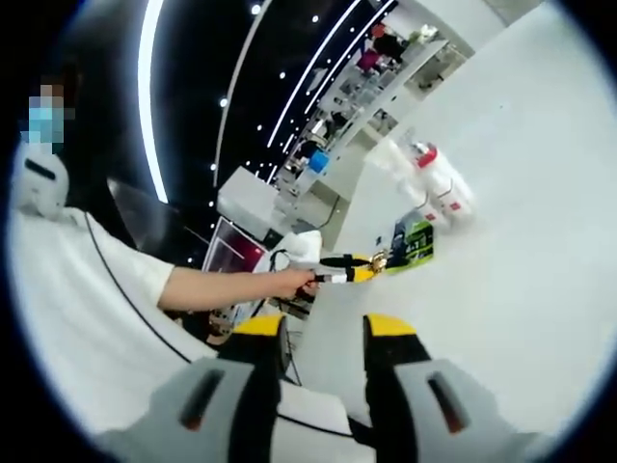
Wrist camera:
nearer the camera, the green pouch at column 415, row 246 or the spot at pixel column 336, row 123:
green pouch at column 415, row 246
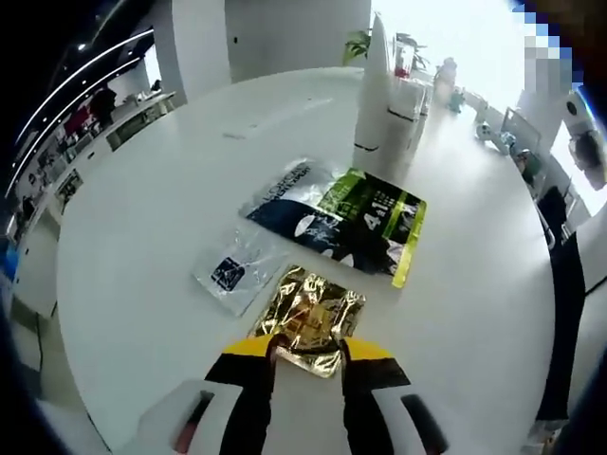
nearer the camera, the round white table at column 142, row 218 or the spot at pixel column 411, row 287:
spot at pixel column 411, row 287
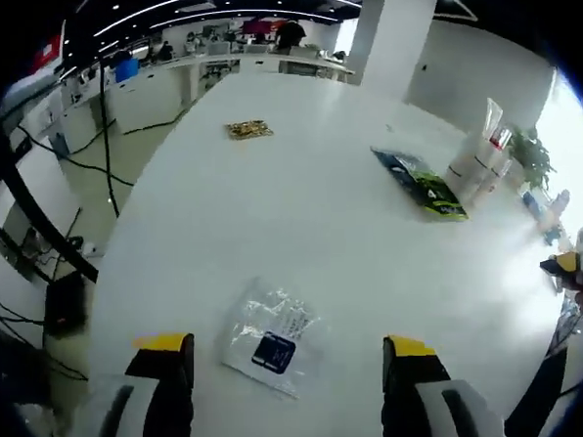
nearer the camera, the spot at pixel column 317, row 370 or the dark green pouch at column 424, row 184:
spot at pixel column 317, row 370
